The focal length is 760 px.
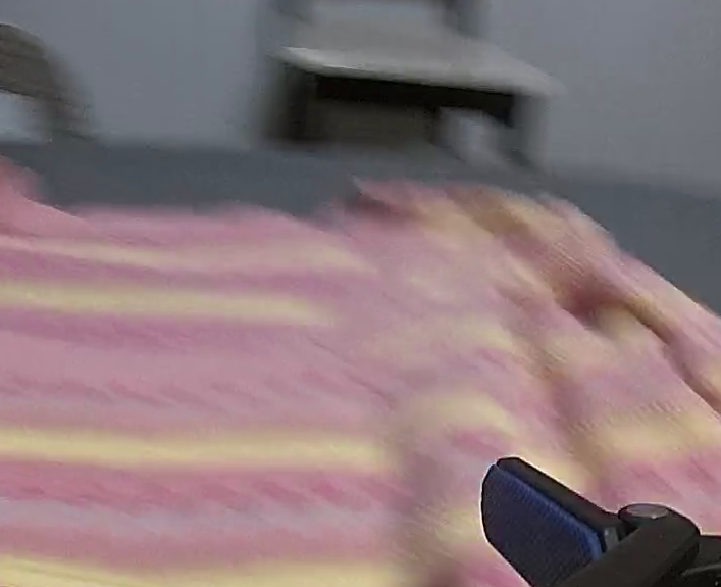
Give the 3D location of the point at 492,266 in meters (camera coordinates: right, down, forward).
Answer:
(0.059, -0.012, 0.333)

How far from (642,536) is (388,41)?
4.153 ft

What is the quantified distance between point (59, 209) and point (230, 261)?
101 millimetres

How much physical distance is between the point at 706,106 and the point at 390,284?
1767 millimetres

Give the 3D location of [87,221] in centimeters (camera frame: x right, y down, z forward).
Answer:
(-12.9, -3.5, 34.1)

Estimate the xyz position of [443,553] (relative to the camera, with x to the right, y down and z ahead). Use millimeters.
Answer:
(23, 66, 187)

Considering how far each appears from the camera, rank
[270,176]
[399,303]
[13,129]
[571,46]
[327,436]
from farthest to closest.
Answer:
[571,46] > [13,129] > [270,176] > [399,303] > [327,436]

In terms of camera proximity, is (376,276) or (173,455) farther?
(376,276)

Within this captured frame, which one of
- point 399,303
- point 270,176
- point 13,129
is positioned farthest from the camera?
point 13,129

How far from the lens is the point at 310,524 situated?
0.203m

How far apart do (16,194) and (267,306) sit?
0.480 feet

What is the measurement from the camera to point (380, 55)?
3.731 ft

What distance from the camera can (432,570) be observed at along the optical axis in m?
0.185

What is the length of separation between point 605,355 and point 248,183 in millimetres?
221

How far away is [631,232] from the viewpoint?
1.396 ft

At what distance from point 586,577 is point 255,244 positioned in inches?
10.98

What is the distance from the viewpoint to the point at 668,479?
218 mm

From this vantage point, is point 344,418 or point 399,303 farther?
point 399,303

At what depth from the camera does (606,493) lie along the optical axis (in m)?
0.220

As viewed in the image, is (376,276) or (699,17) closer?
(376,276)

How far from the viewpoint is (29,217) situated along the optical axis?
0.335 meters

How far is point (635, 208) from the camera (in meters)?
0.457

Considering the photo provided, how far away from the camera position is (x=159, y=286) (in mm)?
300
